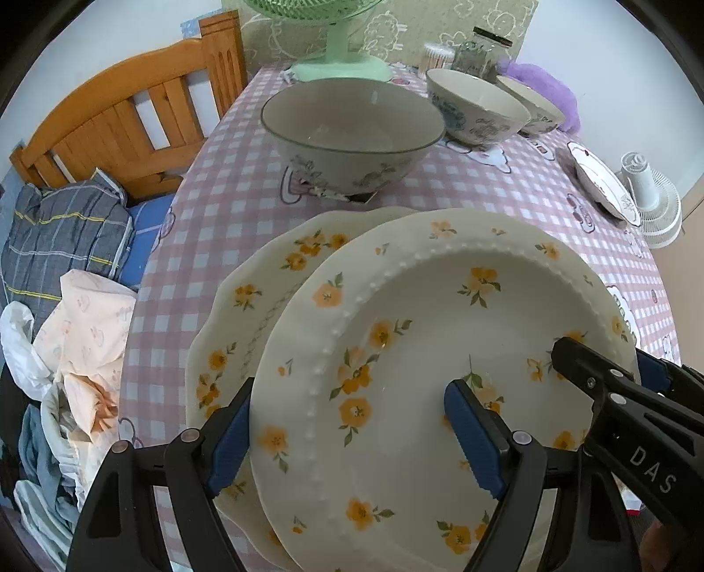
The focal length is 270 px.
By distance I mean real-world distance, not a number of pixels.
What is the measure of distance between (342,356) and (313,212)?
0.129m

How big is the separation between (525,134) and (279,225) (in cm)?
41.2

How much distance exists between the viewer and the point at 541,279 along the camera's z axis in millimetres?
118

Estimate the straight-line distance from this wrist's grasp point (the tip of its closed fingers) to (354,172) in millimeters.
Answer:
112

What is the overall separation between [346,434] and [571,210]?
1.154 ft

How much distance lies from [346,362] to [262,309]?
60mm

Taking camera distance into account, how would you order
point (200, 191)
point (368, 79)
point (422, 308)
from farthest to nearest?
1. point (200, 191)
2. point (368, 79)
3. point (422, 308)

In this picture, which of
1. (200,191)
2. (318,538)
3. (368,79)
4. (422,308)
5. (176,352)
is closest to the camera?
(318,538)

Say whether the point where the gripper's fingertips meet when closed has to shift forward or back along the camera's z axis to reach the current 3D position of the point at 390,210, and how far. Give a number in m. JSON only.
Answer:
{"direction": "forward", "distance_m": 0.024}

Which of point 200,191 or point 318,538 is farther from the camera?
point 200,191

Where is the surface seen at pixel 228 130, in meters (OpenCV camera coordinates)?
(-0.146, -0.204, 0.237)

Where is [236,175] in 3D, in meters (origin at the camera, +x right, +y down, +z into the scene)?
(-0.107, -0.119, 0.207)

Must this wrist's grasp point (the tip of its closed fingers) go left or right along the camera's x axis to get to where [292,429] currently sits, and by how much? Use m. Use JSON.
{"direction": "left", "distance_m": 0.023}

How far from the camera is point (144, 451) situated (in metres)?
0.059

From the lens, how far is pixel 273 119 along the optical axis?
14.4 centimetres

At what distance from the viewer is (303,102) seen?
165mm

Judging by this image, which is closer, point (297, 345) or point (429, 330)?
point (297, 345)

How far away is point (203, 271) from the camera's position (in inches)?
6.67

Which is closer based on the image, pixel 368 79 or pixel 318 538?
pixel 318 538

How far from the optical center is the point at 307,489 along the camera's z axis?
0.273 ft

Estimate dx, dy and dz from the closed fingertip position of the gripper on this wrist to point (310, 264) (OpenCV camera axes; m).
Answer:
(-0.025, -0.059, 0.021)

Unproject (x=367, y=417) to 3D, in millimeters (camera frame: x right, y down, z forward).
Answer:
(5, 48, 111)

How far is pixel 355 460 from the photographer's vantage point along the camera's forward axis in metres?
0.102

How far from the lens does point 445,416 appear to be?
115mm

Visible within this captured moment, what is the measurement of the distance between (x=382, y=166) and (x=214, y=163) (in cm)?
18.3

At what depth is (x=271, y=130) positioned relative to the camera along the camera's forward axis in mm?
129

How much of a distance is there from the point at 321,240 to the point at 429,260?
6.4 centimetres
